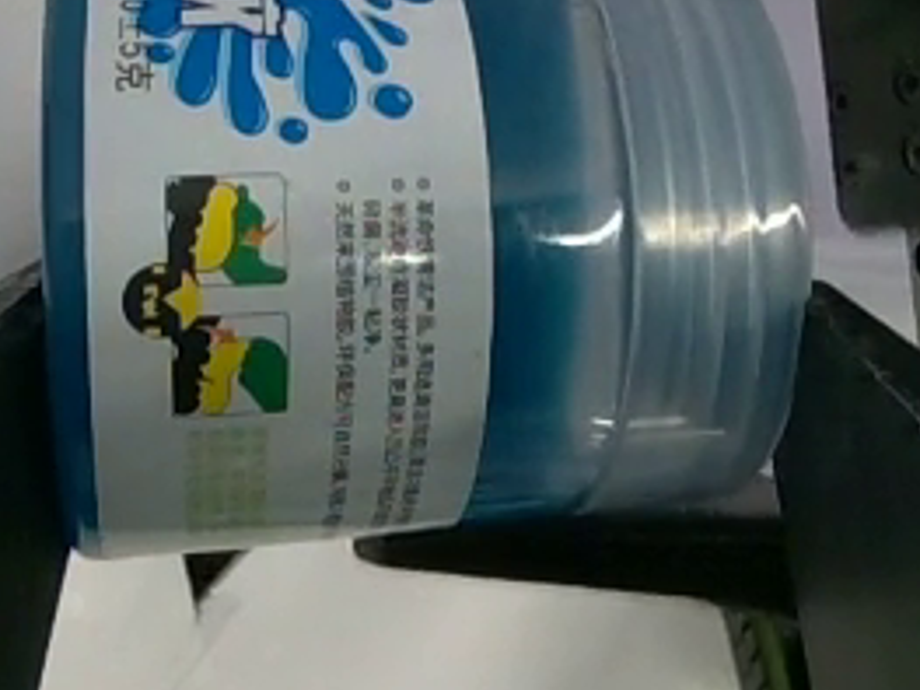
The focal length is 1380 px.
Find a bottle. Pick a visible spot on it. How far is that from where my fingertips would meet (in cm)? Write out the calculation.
Where the fingertips would meet: at (433, 299), depth ≈ 14.9 cm
Bottle: at (432, 229), depth ≈ 12.1 cm
Forward = object depth - fingertip depth = 12.1 - 14.9 = -2.8 cm
Right of the fingertips ≈ 0.1 cm
Down from the fingertips ≈ -0.9 cm
Total distance = √(forward² + right² + down²) = √((-2.8)² + 0.1² + (-0.9)²) = 2.9 cm
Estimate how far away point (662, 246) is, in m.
0.126
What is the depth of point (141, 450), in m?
0.119
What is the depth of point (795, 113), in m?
0.136
